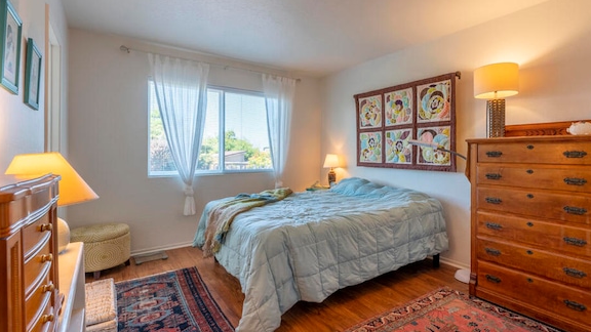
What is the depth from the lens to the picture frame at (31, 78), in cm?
156.2
